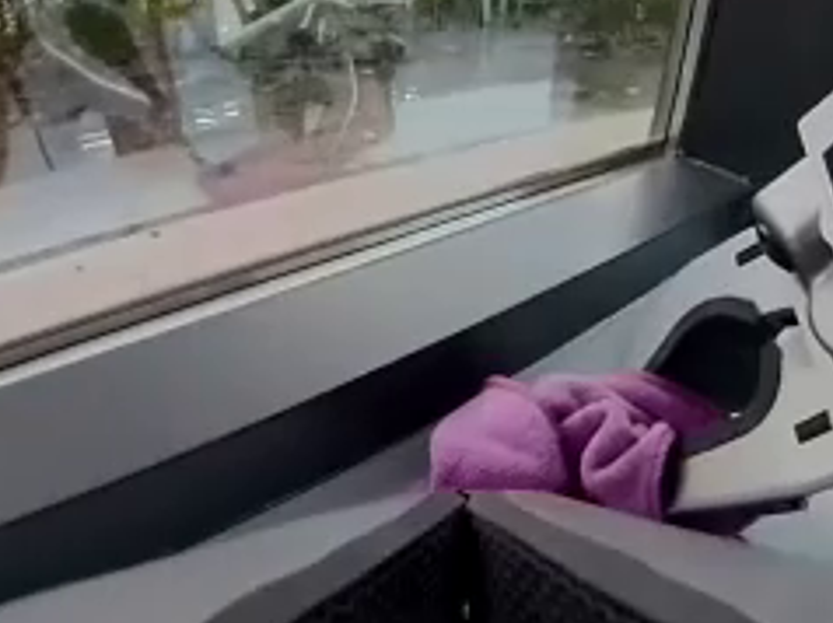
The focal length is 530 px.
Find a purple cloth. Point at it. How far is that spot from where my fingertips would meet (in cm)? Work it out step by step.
Where the fingertips would meet: pixel (492, 481), depth ≈ 11.0 cm
Purple cloth: pixel (603, 439), depth ≈ 16.8 cm
Forward = object depth - fingertip depth = 16.8 - 11.0 = 5.8 cm
Right of the fingertips ≈ 4.2 cm
Down from the fingertips ≈ 1.5 cm
Total distance = √(forward² + right² + down²) = √(5.8² + 4.2² + 1.5²) = 7.3 cm
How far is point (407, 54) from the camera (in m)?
0.259
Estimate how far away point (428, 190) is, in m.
0.299
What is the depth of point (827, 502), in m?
0.201
